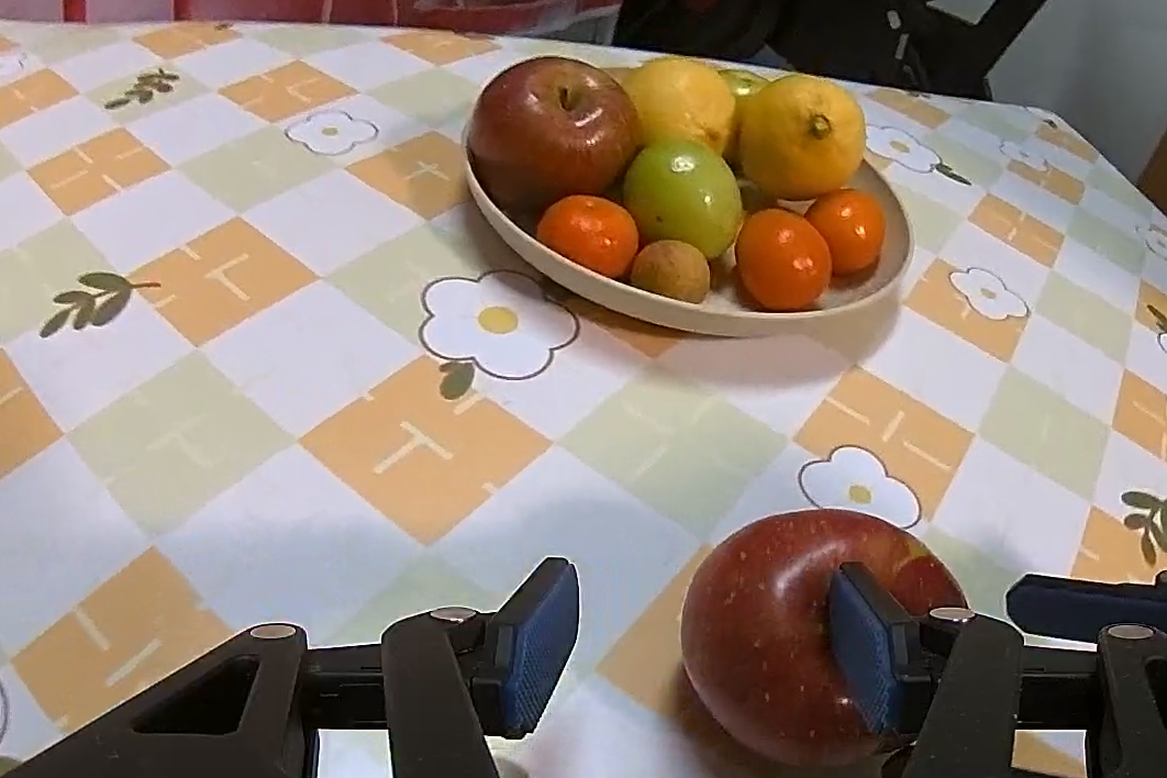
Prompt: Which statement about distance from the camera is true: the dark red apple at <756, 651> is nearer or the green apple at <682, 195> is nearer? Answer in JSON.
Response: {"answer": "the dark red apple is nearer"}

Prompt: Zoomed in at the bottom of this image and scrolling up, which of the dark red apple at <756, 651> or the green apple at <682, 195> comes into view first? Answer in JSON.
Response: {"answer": "the dark red apple"}

